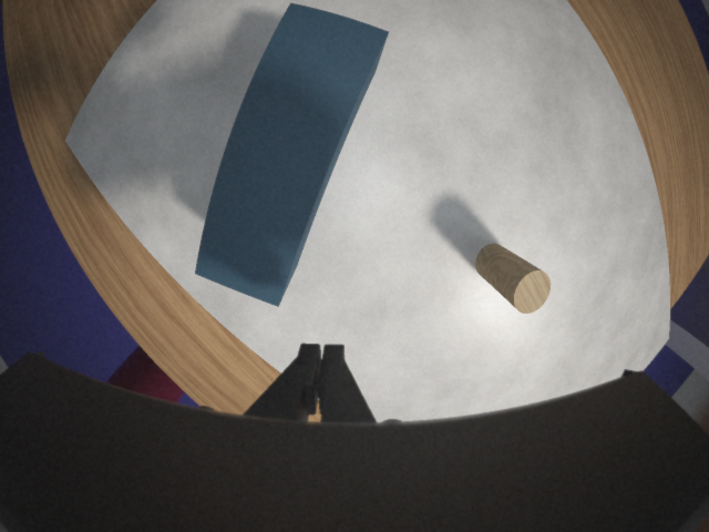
What distance is there between the block near (286, 149) and the cylinder near (513, 277)? -> about 5.0 in
What distance is there between the point at (463, 327) and the point at (371, 237)? -> about 3.8 in
What distance is there between the point at (577, 121) and the point at (199, 198)? -> about 10.6 in
What distance is there between the point at (163, 120) and the point at (456, 133)? -> about 7.3 in
Tell me which of the block near (286, 149) and the cylinder near (513, 277) sits nearer to the lens. -> the block
